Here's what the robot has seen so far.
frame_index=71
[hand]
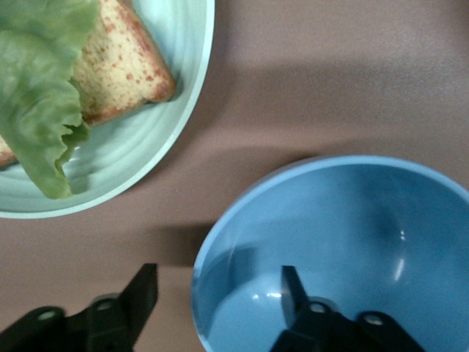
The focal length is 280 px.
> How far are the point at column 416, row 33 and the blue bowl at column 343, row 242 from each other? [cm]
12
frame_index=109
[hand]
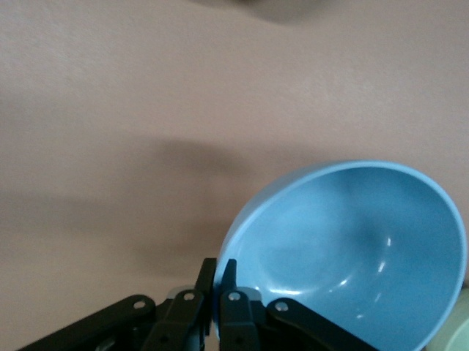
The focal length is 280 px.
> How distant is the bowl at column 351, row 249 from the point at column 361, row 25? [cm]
21
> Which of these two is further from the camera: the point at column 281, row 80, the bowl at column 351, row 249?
point at column 281, row 80
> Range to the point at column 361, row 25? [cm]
26
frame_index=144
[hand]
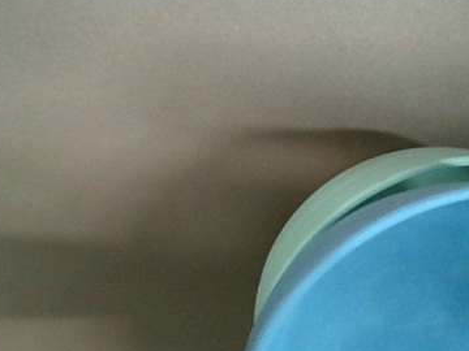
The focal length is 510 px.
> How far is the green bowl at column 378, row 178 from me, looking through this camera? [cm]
16
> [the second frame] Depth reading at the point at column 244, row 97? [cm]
26
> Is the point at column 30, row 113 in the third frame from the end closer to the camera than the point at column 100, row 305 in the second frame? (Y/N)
Y
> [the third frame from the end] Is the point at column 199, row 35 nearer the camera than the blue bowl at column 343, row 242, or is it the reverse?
point at column 199, row 35
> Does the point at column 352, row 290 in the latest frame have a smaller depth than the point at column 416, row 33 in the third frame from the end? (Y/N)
N
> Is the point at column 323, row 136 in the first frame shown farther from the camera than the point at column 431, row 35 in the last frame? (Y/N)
N
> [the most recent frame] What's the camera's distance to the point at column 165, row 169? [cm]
19
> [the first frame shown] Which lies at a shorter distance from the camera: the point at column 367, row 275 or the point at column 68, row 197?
point at column 68, row 197
